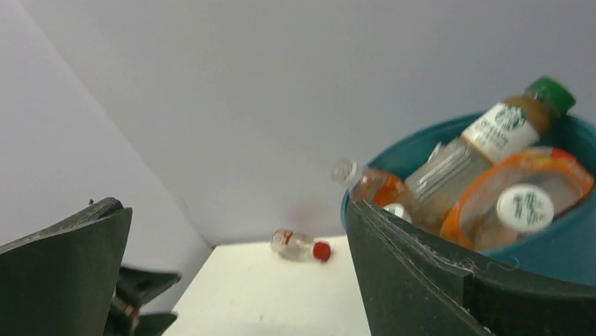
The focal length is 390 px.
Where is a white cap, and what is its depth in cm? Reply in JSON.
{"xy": [524, 207], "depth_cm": 25.1}
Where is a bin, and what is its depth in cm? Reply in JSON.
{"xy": [571, 253], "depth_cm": 28.8}
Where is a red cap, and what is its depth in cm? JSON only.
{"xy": [321, 249], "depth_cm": 81.1}
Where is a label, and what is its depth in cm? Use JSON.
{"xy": [501, 134], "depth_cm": 36.4}
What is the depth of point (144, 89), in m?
0.90
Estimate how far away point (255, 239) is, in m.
1.03
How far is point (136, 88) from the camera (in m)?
0.91
